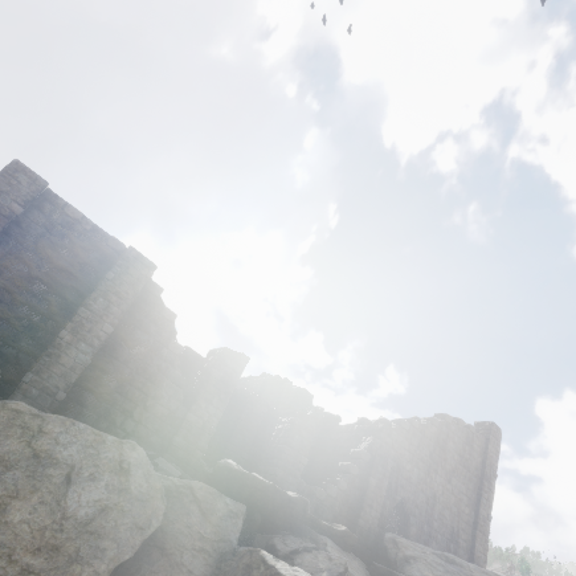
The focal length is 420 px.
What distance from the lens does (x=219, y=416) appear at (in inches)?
652

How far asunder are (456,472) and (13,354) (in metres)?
24.1

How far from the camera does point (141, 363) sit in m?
15.5

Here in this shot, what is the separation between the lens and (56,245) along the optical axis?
14.8m

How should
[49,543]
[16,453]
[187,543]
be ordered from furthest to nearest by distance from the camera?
[187,543] > [16,453] > [49,543]

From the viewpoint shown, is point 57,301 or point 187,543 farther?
point 57,301

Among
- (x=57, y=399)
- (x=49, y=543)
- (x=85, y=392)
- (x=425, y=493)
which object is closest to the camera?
(x=49, y=543)

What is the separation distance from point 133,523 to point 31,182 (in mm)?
11852

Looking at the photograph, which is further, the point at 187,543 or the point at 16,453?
the point at 187,543

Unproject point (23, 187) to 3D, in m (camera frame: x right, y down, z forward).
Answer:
(-9.12, -3.41, 14.47)

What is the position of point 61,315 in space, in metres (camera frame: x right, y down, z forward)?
(-7.77, 1.00, 14.32)

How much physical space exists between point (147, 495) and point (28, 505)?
8.05ft

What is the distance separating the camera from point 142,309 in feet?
52.7

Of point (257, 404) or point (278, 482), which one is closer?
point (278, 482)

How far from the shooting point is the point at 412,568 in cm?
1714

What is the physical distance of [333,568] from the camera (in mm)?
11313

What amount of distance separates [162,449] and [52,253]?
7.99m

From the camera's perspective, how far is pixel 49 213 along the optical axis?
49.3 feet

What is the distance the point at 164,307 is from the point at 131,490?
323 inches

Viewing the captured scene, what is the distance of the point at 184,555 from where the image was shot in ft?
31.9

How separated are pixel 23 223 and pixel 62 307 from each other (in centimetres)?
321

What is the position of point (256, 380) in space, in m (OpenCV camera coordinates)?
(-2.83, 8.26, 36.96)

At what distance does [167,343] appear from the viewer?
53.7ft
